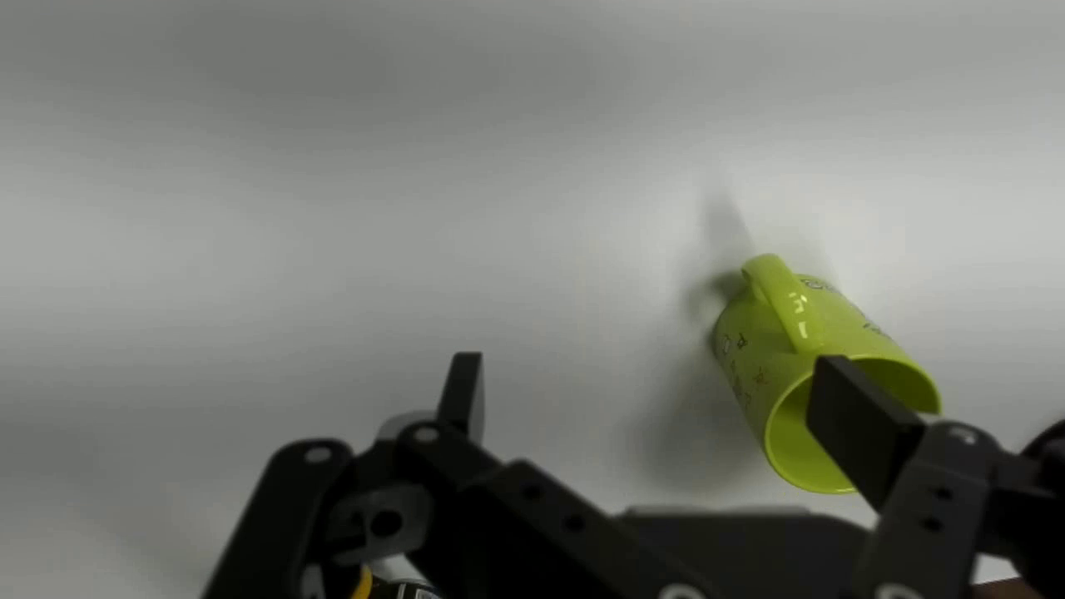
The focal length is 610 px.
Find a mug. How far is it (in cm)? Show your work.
Pixel: (753, 362)
Edges: (747, 419), (862, 313)
Apparent span = sqrt((862 - 747)**2 + (419 - 313)**2) = 156 px
True span ~ 7.9 cm
Distance = focal length * true span / apparent span = 610 * 7.9 / 156 = 30.9 cm
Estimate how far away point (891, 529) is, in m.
0.083
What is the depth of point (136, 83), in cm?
31.8
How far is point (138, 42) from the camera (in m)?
0.310
